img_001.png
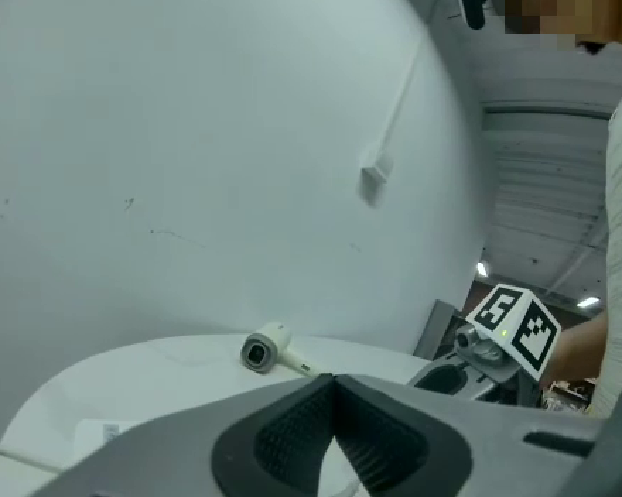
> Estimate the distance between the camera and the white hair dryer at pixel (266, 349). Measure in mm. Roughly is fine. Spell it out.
Three hundred fifty-five millimetres.
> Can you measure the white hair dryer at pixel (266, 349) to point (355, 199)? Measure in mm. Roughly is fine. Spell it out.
Four hundred eighty-six millimetres.
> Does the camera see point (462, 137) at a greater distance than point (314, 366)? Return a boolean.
True
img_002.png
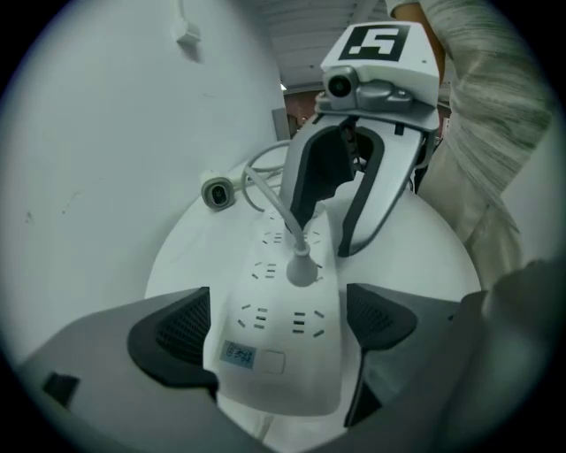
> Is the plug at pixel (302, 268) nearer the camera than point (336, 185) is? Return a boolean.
True
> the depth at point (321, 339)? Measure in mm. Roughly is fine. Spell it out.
Seventy-one millimetres.
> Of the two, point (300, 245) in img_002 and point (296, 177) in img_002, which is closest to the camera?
Point (300, 245) in img_002.
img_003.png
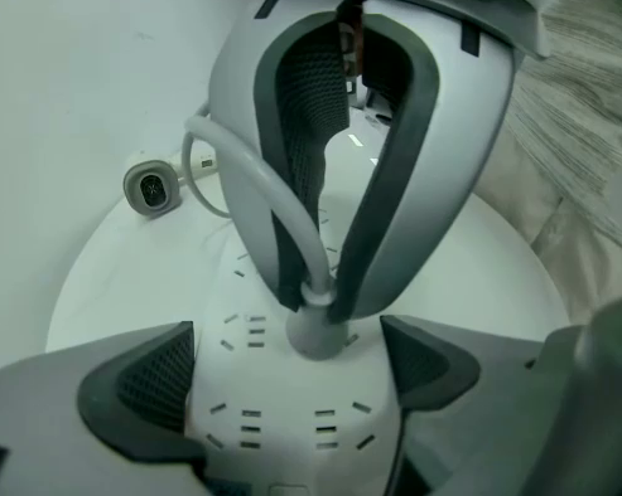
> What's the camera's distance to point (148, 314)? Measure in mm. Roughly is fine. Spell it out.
One hundred fifteen millimetres.
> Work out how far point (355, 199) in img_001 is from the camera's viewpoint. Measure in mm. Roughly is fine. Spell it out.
Six hundred thirty-nine millimetres.
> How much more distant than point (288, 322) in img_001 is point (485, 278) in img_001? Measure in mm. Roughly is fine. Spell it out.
Two thousand nine hundred eighty-two millimetres.
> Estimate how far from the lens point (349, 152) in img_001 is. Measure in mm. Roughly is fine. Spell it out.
Five hundred eighty-nine millimetres.
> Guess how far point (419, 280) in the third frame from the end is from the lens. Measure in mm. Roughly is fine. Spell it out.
One thousand twenty-eight millimetres.
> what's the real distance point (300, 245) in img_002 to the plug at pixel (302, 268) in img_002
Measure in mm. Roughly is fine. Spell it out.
Twenty-one millimetres.
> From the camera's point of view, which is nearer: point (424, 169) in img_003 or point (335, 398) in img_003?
Point (424, 169) in img_003.
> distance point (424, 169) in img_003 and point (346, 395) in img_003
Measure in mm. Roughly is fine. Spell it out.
Eighty-five millimetres.
